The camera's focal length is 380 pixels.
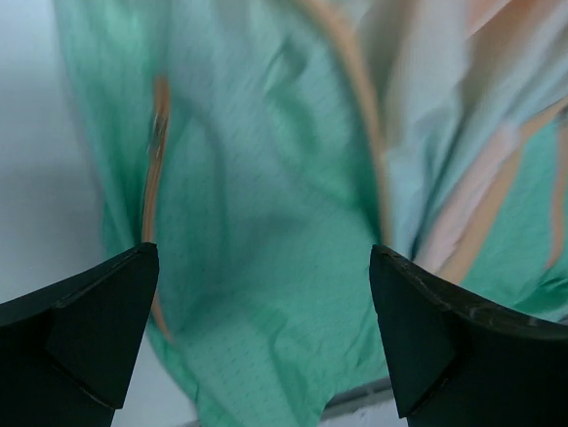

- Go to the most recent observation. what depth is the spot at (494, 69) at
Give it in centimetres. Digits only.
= 23.7
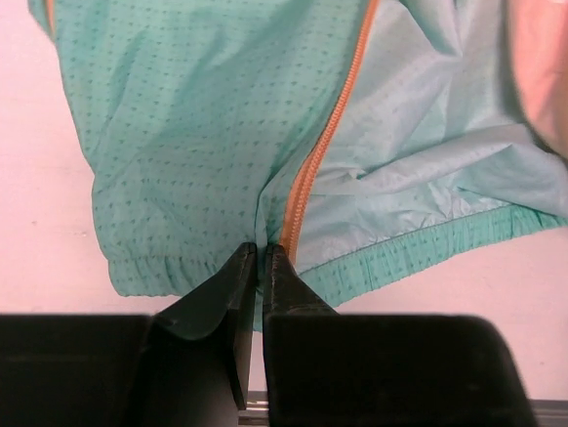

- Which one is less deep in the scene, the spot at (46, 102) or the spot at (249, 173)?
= spot at (249, 173)
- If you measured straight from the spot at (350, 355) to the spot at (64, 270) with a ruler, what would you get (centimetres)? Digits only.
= 30.0
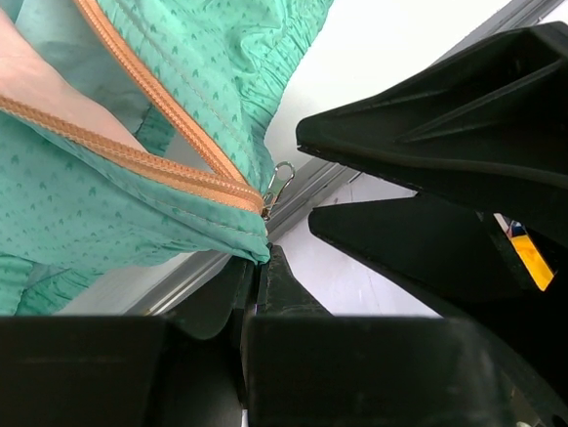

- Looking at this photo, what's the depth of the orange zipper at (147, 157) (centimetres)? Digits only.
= 10.4
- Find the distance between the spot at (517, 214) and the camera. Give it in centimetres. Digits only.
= 9.6
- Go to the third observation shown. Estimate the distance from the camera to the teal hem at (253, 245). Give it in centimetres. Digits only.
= 11.8
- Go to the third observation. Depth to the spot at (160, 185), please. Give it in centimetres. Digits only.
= 10.6
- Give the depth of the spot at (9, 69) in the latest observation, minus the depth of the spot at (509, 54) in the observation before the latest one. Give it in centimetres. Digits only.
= -12.4
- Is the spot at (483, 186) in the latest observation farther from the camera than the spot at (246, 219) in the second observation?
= No.
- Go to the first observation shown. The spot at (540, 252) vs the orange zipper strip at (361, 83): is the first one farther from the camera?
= Yes.
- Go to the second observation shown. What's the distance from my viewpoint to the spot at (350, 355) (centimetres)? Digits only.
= 3.2
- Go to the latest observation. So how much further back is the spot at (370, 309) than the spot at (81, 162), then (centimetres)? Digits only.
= 37.6
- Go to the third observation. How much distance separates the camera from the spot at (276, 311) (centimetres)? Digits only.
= 8.2
